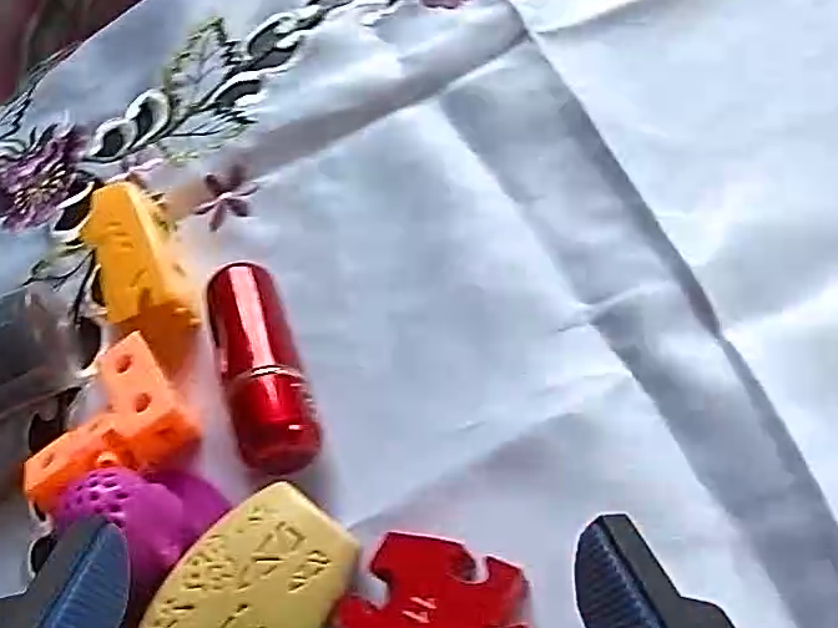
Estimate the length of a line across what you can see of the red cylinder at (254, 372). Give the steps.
True size ≈ 2.5 cm
Endpoints: (221, 382), (299, 360)
Size in the image = sqrt((299 - 221)^2 + (382 - 360)^2) = 81 px
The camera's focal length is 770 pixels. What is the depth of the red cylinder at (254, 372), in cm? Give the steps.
Distance from the camera = focal length * true size / size in the image = 770 * 2.5 / 81 = 23.8 cm
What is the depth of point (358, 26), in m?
0.323
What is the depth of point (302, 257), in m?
0.271
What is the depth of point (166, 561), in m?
0.203
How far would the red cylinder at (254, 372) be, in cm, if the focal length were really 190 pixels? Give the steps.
Distance from the camera = focal length * true size / size in the image = 190 * 2.5 / 81 = 5.9 cm
